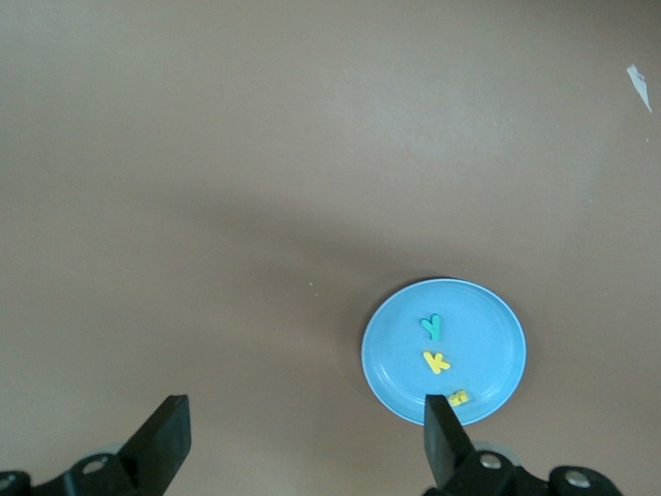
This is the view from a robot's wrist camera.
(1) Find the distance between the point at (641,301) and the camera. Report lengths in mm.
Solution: About 475 mm.
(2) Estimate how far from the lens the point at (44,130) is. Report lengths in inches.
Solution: About 19.6 in.
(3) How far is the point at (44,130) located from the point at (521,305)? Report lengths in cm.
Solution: About 63.2 cm.
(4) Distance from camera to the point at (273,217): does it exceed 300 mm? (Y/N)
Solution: Y.
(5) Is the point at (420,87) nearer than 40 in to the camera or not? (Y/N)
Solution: Y.
